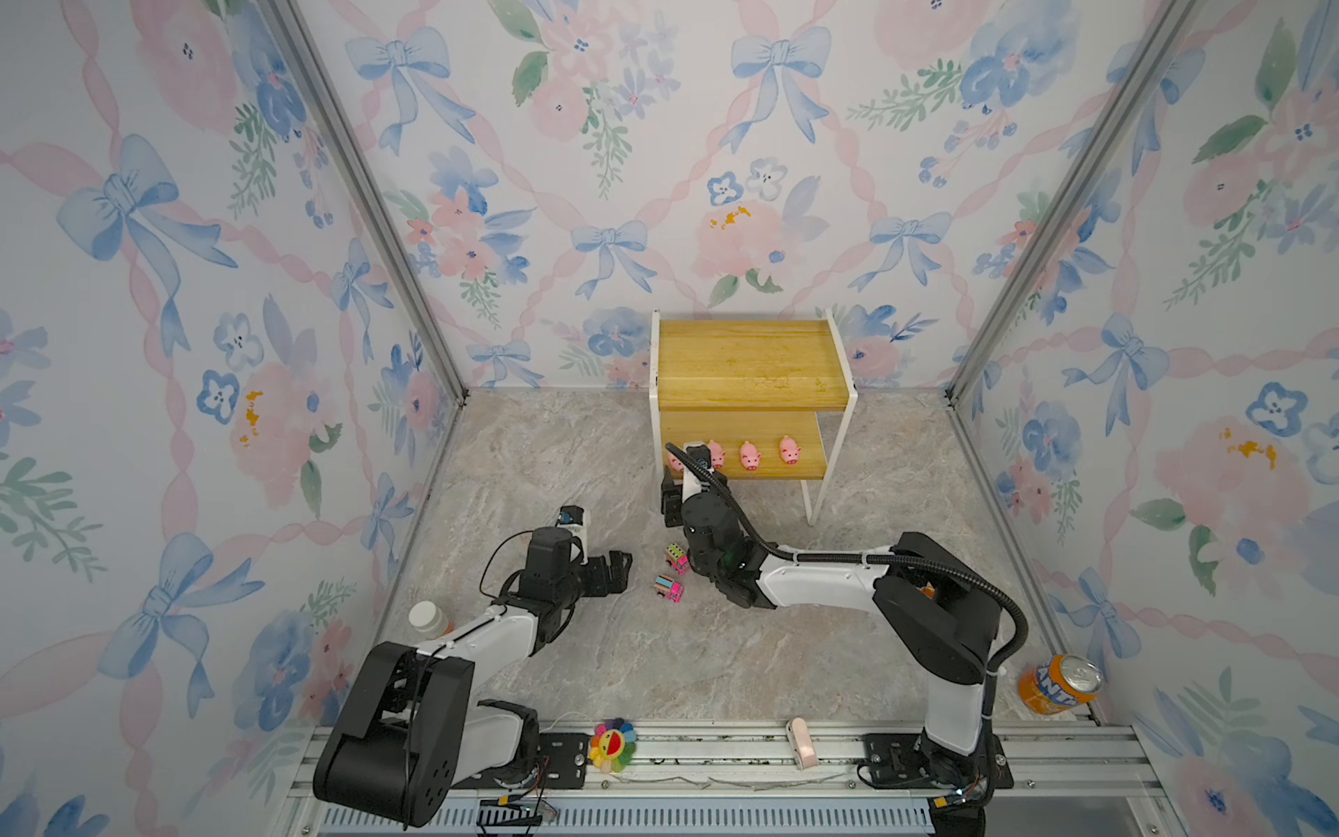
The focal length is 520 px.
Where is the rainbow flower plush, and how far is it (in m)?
(614, 743), 0.763 m
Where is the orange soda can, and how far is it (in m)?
(1065, 681), 0.722 m
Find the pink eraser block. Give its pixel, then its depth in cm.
(808, 757), 74.1 cm
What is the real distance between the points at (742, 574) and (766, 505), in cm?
37.3
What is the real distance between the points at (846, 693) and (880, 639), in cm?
11.1
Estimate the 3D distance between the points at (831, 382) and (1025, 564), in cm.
58.7
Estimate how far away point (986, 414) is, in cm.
116.9
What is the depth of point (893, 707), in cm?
80.6
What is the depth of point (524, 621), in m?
0.631
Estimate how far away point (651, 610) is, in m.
0.902
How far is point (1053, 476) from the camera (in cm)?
94.9
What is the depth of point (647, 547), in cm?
97.8
